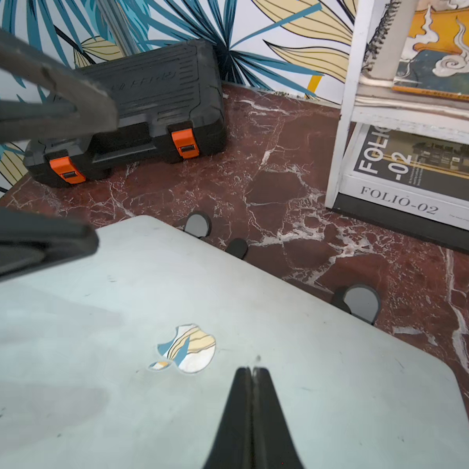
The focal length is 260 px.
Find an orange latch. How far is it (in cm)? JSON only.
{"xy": [185, 142], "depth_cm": 46.8}
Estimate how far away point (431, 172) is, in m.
0.366
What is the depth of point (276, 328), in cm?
19.2
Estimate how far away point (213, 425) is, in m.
0.132
